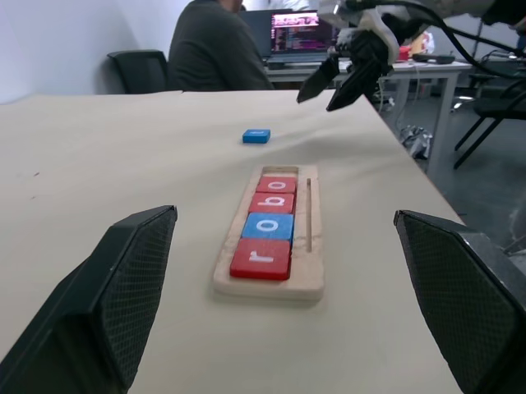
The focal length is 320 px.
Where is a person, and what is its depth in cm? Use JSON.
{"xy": [219, 53], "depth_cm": 97.3}
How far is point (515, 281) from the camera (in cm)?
6.0
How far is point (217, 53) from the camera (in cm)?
97.4
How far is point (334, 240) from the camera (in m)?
0.215
